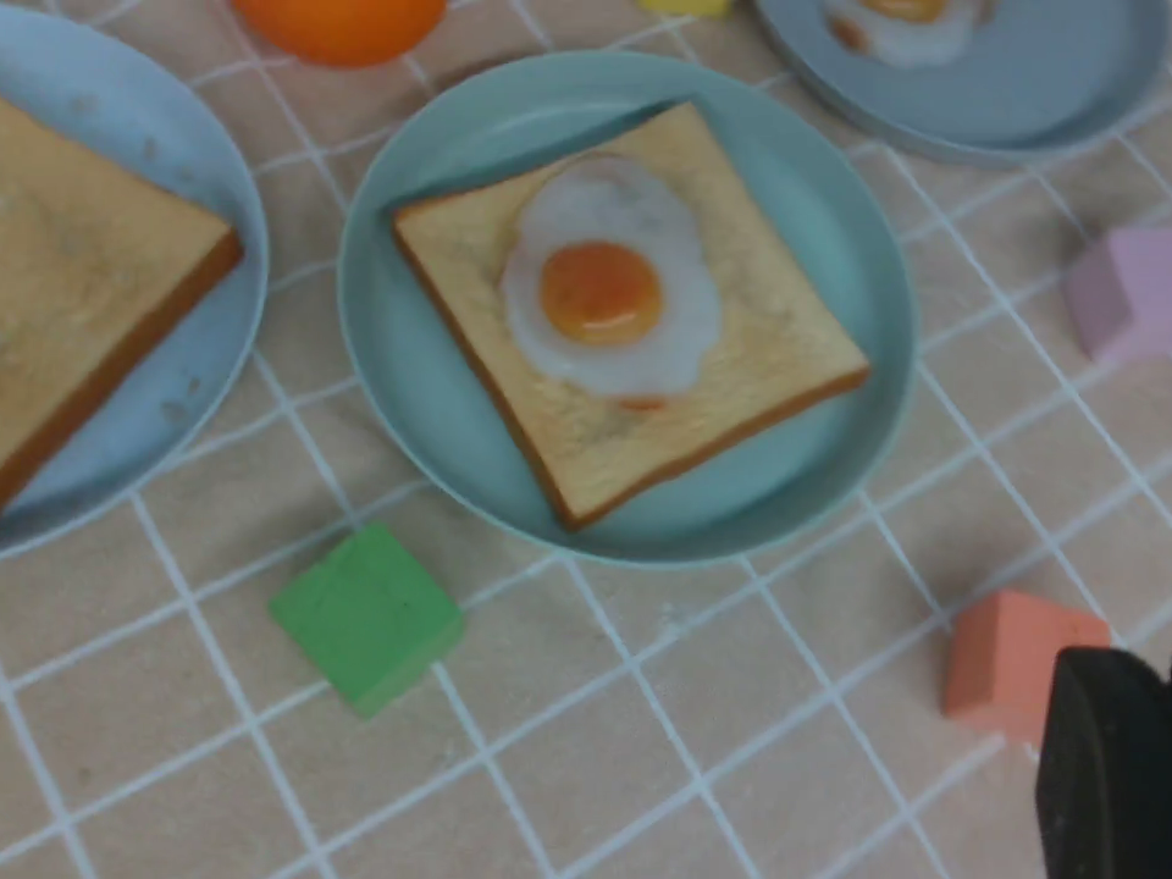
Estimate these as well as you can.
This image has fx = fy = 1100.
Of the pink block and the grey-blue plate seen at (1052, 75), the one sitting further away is the grey-blue plate.
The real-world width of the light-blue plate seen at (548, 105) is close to 7 in.
